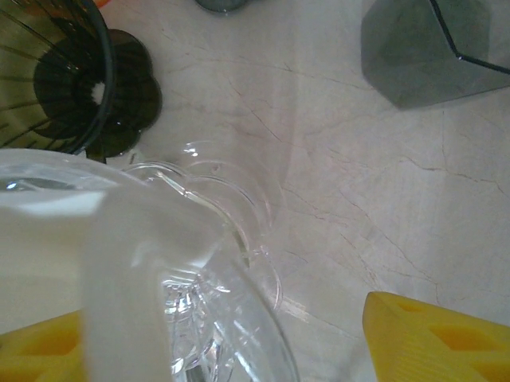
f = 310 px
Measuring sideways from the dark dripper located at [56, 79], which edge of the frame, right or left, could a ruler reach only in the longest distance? right
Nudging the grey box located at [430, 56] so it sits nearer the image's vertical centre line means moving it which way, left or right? left
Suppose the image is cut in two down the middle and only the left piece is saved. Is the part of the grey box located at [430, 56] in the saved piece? no
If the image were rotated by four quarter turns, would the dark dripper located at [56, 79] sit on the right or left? left
